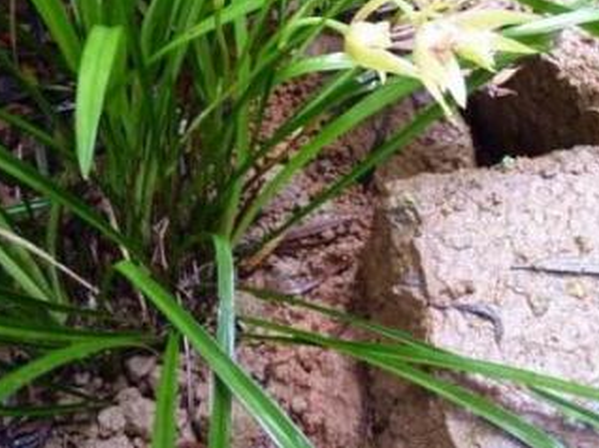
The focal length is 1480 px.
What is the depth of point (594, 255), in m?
0.845
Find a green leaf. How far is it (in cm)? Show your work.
Position in the image: (93, 89)
Edge pixels: (80, 174), (104, 27)
Apparent size = √((104 - 80)² + (174 - 27)²) = 149 px
Physical size ≈ 6.7 cm
Distance = focal length · physical size / apparent size = 1480 · 6.7 / 149 = 66.6 cm
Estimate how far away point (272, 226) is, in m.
0.985
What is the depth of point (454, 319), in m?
0.817
